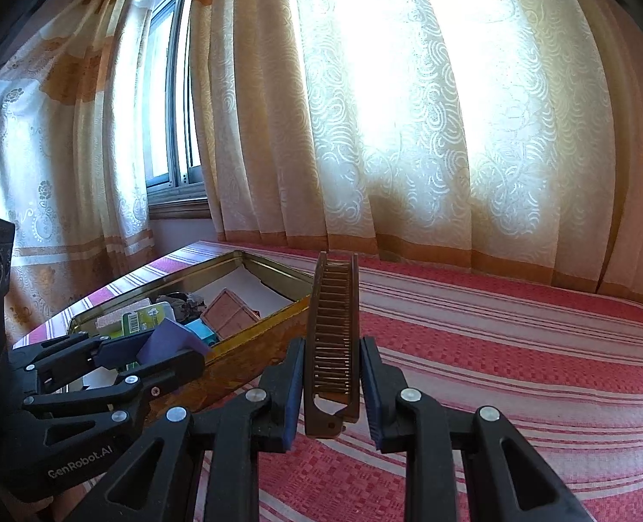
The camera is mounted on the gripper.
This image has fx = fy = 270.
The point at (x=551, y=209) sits 0.27 m from the camera.
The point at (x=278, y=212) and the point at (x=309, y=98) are 0.23 m apart.
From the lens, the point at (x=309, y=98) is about 0.38 m away.
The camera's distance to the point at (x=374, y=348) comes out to 0.11 m.
